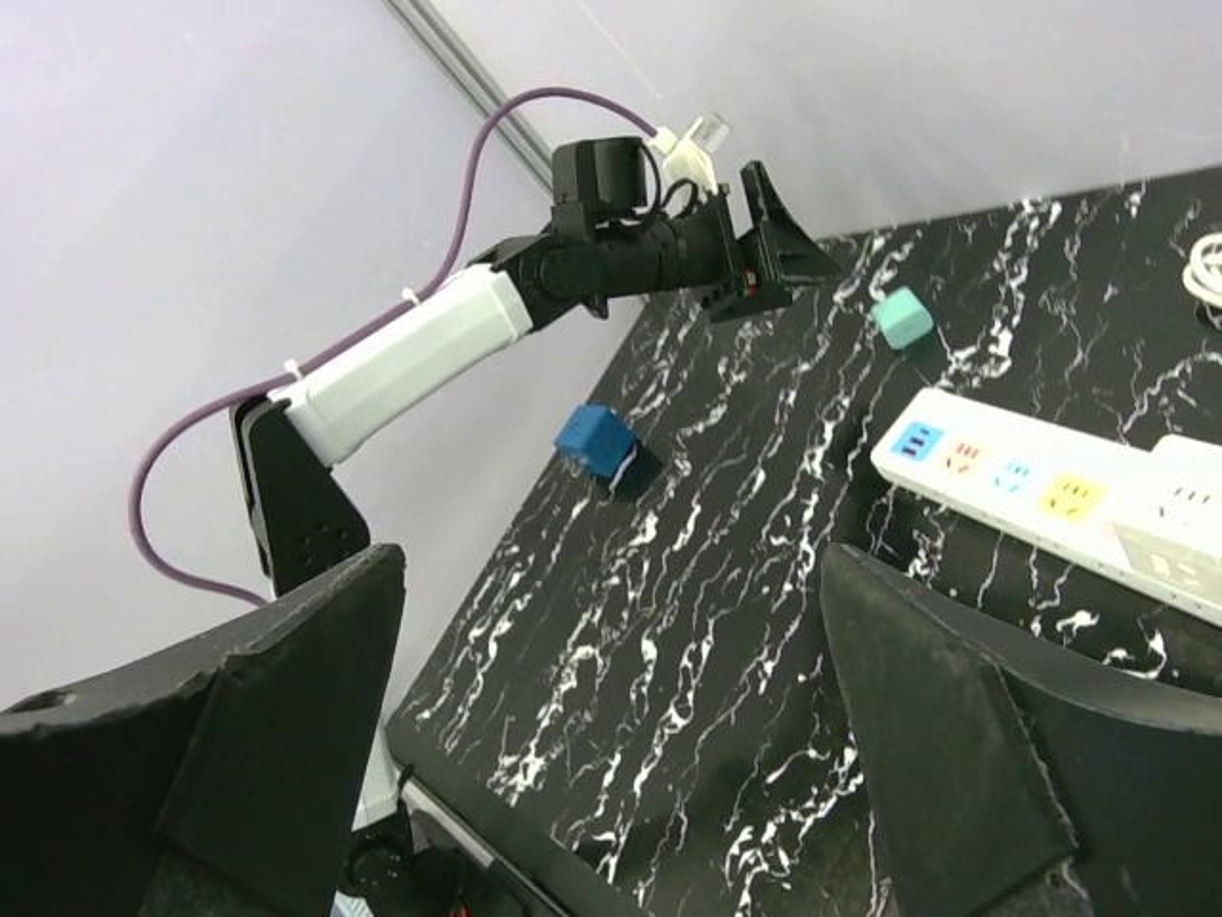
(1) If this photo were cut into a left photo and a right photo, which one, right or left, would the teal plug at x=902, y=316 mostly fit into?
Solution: right
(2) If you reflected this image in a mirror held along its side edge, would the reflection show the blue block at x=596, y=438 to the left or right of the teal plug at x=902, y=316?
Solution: right
